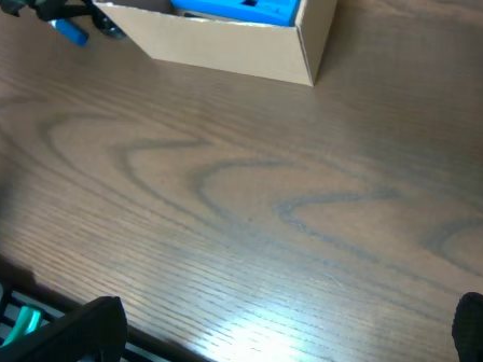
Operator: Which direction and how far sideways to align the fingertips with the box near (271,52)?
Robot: 1.4cm to the left.
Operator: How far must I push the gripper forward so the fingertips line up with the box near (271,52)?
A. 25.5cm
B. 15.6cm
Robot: A
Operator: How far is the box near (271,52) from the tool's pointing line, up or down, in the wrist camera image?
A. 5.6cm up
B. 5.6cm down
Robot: A
